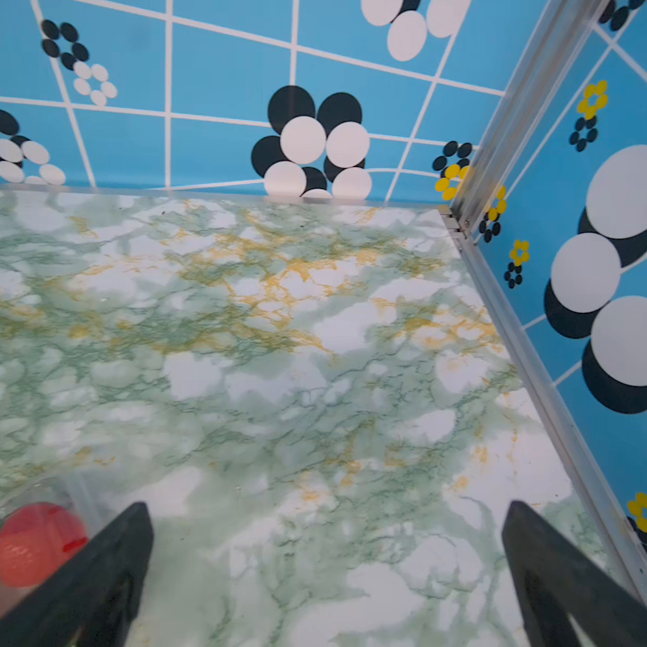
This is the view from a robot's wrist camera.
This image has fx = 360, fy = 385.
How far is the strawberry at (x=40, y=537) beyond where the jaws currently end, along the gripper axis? ~59 mm
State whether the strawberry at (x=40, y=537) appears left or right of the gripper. left
